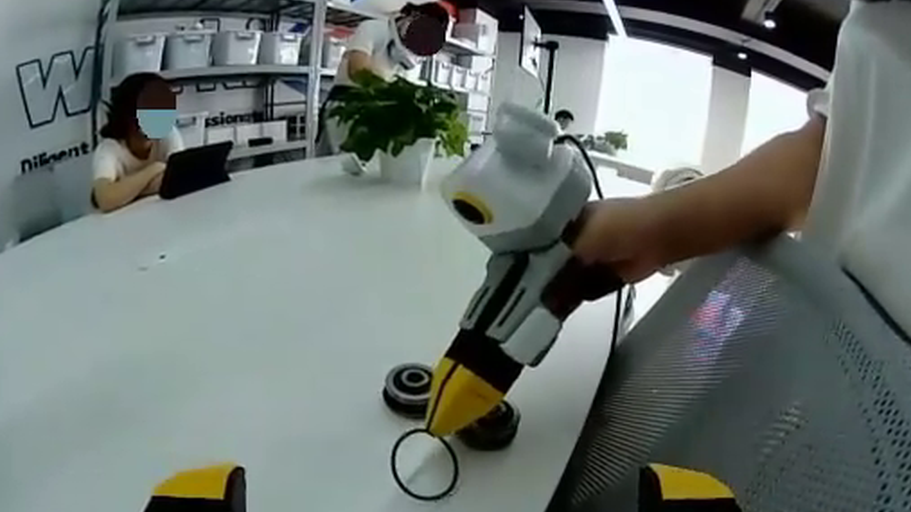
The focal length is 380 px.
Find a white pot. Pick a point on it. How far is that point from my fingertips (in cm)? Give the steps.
Where the fingertips would meet: at (466, 475), depth ≈ 11.6 cm
White pot: at (405, 167), depth ≈ 92.5 cm
Forward = object depth − fingertip depth = 92.5 − 11.6 = 80.9 cm
Right of the fingertips ≈ -13.4 cm
Down from the fingertips ≈ -39.0 cm
Total distance = √(forward² + right² + down²) = √(80.9² + (-13.4)² + (-39.0)²) = 90.8 cm
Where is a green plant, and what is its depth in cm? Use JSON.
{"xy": [389, 114], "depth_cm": 83.2}
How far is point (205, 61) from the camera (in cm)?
154.0
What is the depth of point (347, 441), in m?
0.236
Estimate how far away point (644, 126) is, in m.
4.688
